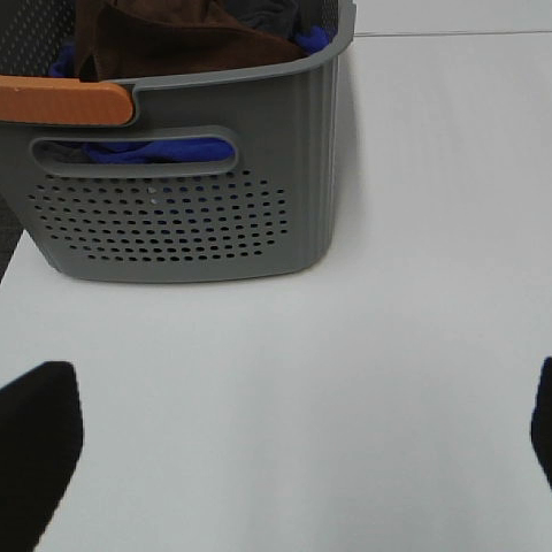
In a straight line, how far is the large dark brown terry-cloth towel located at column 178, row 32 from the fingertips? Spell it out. forty-two centimetres
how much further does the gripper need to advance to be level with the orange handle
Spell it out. twenty-one centimetres
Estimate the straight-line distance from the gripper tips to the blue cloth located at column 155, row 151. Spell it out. thirty-one centimetres
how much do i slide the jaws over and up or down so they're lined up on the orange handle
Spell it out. left fourteen centimetres / up four centimetres
